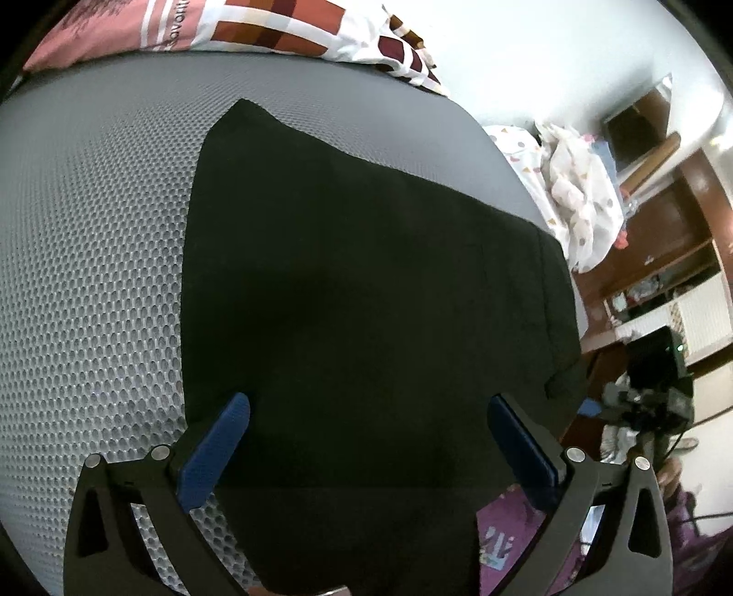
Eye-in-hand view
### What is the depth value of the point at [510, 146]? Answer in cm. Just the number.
71.9

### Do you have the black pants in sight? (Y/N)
Y.

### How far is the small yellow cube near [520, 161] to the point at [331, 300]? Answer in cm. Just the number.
Not in view.

